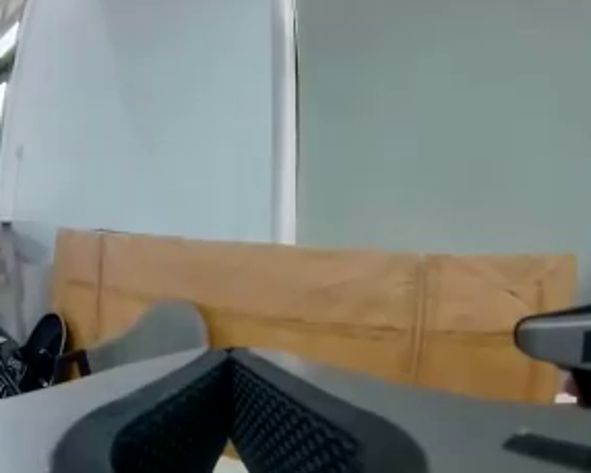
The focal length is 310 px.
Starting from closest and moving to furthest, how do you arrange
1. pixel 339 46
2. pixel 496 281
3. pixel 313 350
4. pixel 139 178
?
1. pixel 496 281
2. pixel 313 350
3. pixel 339 46
4. pixel 139 178

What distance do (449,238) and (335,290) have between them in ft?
1.388

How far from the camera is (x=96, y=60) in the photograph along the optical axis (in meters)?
1.280

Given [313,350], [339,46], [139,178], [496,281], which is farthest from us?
[139,178]

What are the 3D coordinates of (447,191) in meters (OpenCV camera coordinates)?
(0.497, -0.136, 0.998)

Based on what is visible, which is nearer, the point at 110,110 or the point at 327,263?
the point at 327,263

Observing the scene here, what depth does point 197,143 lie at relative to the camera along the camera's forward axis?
107.6 centimetres

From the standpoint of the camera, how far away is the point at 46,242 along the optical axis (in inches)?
57.29

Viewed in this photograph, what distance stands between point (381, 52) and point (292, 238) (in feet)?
2.469

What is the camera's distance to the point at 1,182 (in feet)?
5.644

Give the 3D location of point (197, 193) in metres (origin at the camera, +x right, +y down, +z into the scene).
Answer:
(-0.353, -0.155, 1.082)

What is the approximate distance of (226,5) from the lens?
100.6cm

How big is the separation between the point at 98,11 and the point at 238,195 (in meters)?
1.515

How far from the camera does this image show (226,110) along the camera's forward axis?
103.0 centimetres

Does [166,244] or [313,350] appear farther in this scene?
[166,244]

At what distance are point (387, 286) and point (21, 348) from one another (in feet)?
5.138

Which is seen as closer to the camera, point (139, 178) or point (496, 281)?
point (496, 281)

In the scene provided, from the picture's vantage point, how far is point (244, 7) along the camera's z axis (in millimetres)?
982

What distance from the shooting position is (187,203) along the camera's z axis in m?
1.096

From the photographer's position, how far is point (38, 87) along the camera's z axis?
1.513 m

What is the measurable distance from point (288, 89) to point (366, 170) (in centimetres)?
41.6

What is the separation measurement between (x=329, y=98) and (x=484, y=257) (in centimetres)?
73.5

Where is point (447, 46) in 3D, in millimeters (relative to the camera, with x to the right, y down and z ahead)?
(560, -634, 952)
